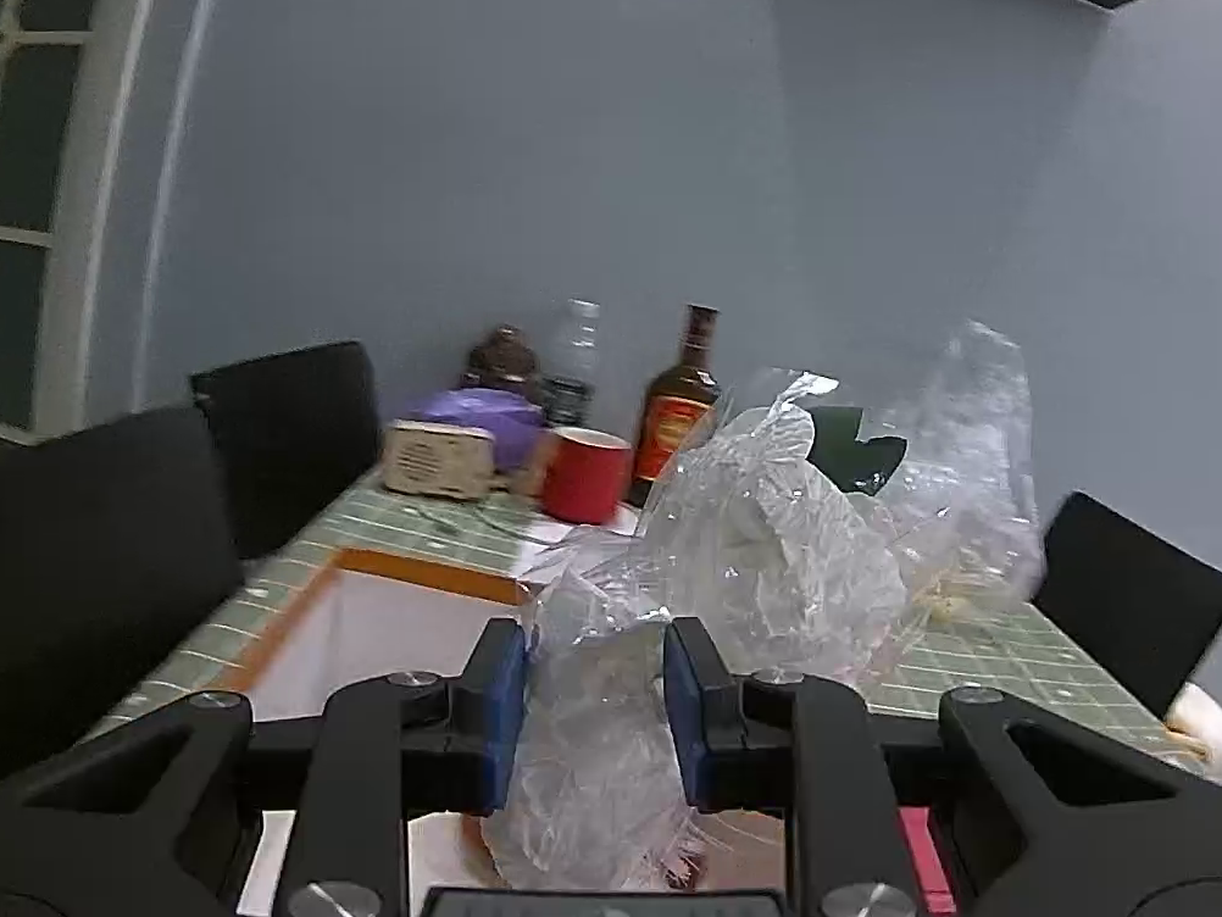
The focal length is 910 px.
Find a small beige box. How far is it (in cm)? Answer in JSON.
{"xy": [439, 459], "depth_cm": 95.2}
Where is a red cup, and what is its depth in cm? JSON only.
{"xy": [585, 473], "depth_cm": 96.0}
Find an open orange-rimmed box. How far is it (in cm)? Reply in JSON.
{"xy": [357, 587], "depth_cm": 45.8}
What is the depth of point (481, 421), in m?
1.00
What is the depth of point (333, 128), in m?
1.18
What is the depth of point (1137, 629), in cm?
82.4
